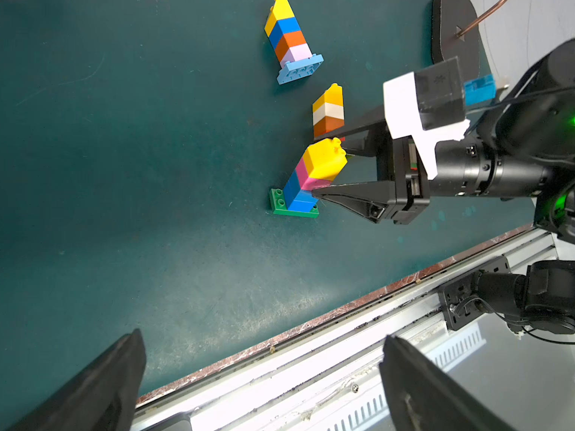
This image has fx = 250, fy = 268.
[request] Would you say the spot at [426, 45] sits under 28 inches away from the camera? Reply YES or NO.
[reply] YES
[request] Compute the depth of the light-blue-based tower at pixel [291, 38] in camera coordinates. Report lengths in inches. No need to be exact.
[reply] 13 inches
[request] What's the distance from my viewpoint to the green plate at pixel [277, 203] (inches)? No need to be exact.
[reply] 12 inches
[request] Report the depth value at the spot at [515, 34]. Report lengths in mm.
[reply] 646 millimeters
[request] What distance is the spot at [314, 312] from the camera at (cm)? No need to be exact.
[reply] 33 centimeters
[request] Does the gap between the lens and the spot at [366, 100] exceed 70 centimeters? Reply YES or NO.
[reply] NO
